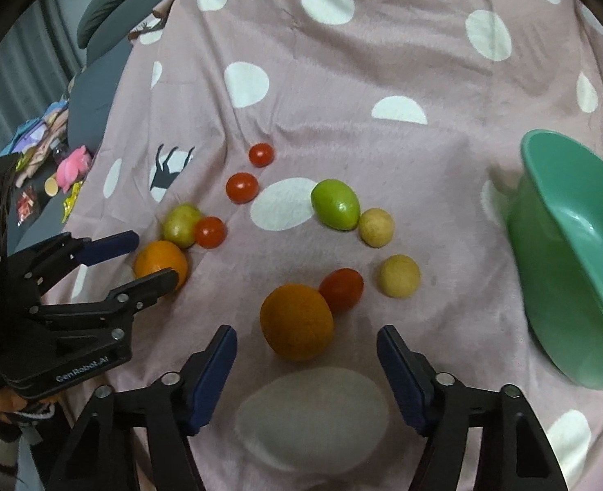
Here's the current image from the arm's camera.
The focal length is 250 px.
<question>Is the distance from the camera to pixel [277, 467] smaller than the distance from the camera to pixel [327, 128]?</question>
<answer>Yes</answer>
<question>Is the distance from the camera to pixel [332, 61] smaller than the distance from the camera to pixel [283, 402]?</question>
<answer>No</answer>
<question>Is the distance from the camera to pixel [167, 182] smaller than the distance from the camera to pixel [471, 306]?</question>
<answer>No</answer>
